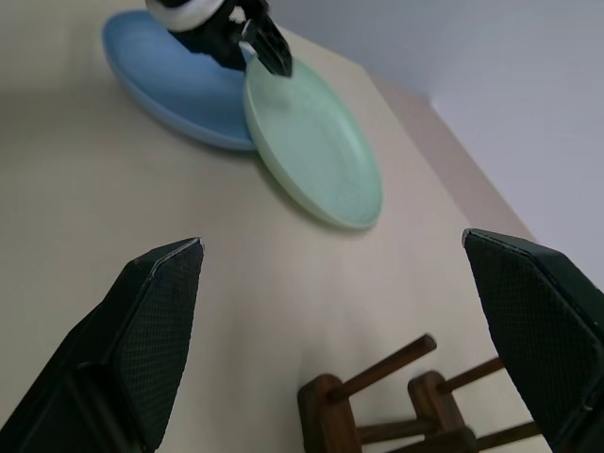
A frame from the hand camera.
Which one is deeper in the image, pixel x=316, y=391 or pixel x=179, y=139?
Between pixel x=179, y=139 and pixel x=316, y=391, the one lying at greater depth is pixel x=179, y=139.
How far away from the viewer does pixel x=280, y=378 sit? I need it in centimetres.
The distance from the camera to pixel x=280, y=378 is 21.9cm.
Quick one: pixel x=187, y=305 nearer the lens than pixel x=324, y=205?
yes
